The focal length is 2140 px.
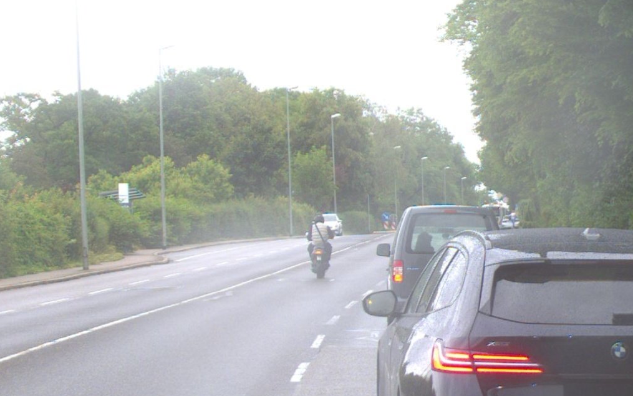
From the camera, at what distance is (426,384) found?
9091 mm

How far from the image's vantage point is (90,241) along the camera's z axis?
76.2 meters

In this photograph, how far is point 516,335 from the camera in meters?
9.13

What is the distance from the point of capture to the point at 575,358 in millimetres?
9058

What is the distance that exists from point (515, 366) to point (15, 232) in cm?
5544

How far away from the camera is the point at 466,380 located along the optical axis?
9.09m

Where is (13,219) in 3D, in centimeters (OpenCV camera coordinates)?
(-882, 62, 6278)

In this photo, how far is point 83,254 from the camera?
72.6 metres

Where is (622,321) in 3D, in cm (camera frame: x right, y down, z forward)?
(131, 53, 912)

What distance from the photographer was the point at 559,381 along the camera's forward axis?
908 cm

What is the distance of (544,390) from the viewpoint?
9.07 meters

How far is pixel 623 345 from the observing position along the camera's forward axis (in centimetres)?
907

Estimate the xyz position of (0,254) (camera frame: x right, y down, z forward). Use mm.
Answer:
(-9034, 1594, 61615)
